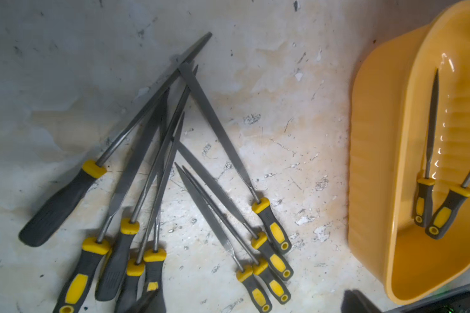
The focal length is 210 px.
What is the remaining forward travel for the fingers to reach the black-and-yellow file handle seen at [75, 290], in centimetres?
4.2 cm
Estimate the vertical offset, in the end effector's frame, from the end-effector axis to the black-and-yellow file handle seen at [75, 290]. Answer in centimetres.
4.9 cm down
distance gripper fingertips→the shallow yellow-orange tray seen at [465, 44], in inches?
11.7 in
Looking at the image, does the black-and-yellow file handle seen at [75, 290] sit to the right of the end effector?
nope
